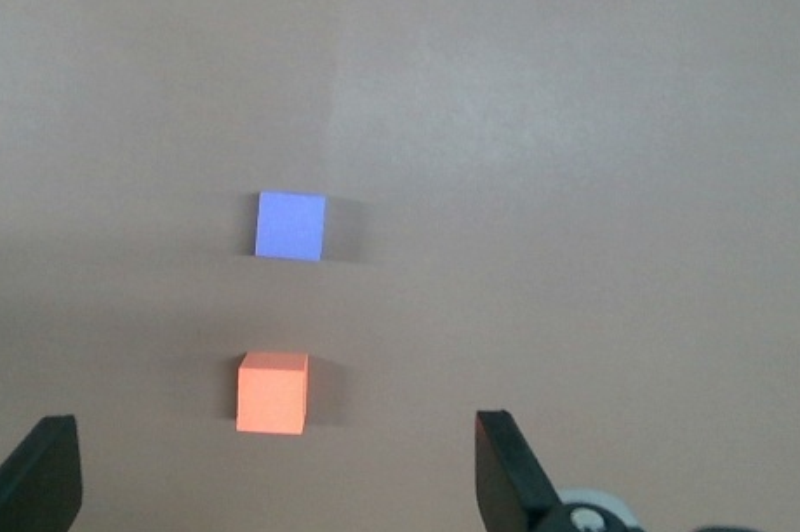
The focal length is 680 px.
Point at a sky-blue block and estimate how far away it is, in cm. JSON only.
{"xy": [289, 219], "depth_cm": 62.1}
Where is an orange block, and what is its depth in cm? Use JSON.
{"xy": [270, 378], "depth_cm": 63.0}
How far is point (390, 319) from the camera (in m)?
0.68
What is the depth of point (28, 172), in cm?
69.3
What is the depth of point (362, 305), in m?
0.68
